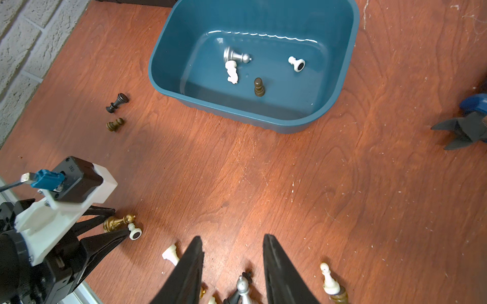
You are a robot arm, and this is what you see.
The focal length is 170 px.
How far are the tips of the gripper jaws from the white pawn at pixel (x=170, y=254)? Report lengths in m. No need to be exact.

0.18 m

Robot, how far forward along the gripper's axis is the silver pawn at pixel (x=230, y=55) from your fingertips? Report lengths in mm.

234 mm

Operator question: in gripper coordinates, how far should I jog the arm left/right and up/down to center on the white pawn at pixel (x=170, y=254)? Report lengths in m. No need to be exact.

left by 0.09 m, then down by 0.13 m

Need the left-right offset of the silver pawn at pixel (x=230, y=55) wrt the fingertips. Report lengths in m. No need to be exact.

left by 0.01 m

